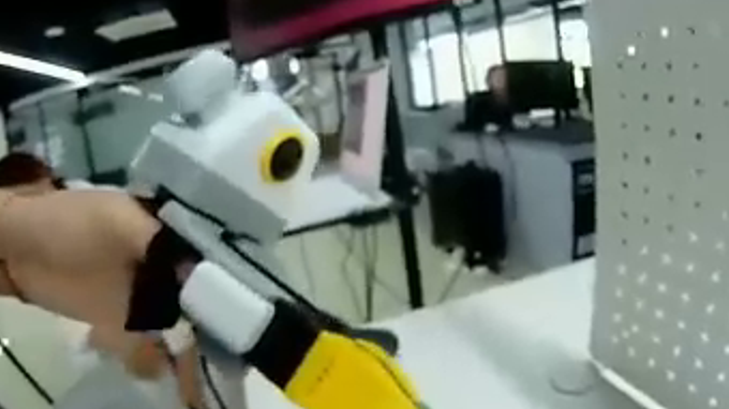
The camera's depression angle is 13 degrees.
